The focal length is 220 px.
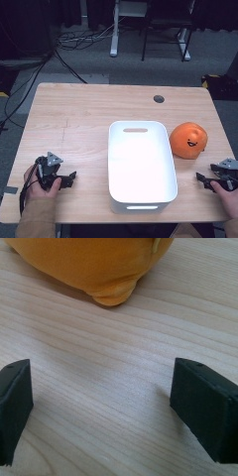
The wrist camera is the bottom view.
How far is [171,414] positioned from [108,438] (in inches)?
1.29

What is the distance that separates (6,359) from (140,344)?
7.6 centimetres

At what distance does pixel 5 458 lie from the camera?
59 millimetres

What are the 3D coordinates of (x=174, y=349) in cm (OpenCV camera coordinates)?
(3.0, -0.4, 12.9)

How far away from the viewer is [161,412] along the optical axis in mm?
109

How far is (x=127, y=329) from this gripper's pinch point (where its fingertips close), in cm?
3.3

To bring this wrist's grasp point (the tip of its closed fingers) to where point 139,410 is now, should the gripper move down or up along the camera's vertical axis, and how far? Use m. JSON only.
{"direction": "down", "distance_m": 0.020}

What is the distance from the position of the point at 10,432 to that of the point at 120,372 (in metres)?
0.066

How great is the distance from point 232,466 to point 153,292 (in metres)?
0.107

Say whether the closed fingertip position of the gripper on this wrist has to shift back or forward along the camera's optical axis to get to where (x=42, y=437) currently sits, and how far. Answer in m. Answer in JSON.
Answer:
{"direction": "back", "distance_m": 0.018}

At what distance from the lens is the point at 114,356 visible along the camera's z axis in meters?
0.121

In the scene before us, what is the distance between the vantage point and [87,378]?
0.369 ft

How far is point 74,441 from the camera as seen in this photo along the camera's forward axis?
0.315 ft

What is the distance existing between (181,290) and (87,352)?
0.081 m

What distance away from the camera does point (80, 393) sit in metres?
0.108

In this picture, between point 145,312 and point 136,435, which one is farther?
point 145,312

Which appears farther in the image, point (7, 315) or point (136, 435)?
point (7, 315)

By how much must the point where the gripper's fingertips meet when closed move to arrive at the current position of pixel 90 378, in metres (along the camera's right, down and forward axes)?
(-0.005, 0.005, 0.001)

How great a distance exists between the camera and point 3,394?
0.194 ft

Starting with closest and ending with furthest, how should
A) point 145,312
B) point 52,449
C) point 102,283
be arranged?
point 52,449
point 102,283
point 145,312

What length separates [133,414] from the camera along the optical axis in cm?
10.6

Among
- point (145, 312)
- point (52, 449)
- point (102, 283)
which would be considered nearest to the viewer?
point (52, 449)

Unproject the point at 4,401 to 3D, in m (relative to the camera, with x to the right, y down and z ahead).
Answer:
(-0.033, 0.013, 0.057)

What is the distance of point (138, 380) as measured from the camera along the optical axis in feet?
0.381

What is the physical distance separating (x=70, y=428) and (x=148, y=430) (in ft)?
0.118

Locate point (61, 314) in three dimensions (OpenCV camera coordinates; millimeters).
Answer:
(-36, -26, 131)

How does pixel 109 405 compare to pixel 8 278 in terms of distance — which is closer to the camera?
pixel 109 405
